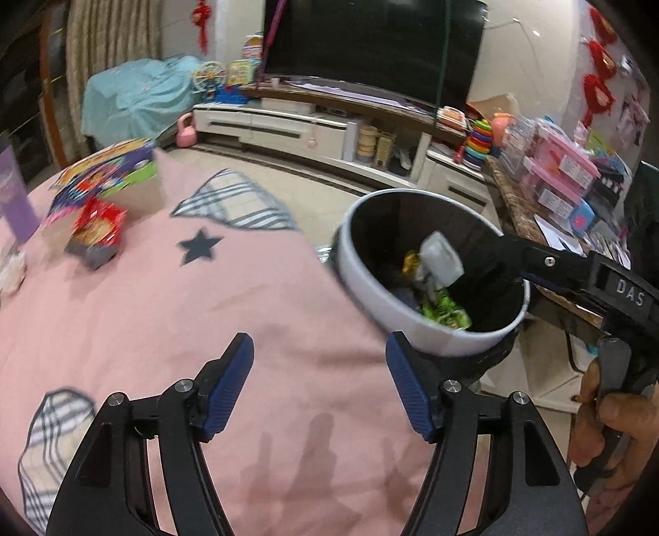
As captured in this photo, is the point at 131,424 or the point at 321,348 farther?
the point at 321,348

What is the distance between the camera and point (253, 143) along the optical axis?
1.382 metres

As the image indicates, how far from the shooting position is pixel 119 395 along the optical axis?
0.203 feet

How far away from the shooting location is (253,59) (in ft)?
3.936

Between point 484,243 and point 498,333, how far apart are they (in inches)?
6.04

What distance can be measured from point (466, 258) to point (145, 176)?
41.4 cm

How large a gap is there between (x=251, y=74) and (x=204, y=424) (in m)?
1.797

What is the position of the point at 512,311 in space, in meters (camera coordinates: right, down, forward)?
(0.186, 0.038, 0.188)

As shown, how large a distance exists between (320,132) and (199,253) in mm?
1178

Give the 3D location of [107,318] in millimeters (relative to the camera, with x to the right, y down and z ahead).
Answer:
(-181, 41, 162)

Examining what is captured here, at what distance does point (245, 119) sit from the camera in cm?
128.7

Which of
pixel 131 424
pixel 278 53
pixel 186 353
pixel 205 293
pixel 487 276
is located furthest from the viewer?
pixel 278 53

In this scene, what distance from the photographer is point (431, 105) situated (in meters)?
0.963

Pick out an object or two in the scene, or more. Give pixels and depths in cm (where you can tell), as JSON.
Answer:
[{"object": "green wrapper", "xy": [446, 311], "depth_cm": 26.1}, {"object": "red snack box", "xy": [98, 230]}, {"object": "pink-clothed table", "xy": [164, 313], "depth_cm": 17.7}, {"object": "purple cup", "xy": [15, 198]}, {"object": "white carton", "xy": [440, 257], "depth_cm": 24.7}, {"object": "colourful box", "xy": [111, 169], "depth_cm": 24.7}]

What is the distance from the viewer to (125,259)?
0.205 metres

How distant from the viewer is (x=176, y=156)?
4.710ft

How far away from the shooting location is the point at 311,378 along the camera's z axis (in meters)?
0.158

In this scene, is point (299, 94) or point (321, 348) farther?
point (299, 94)
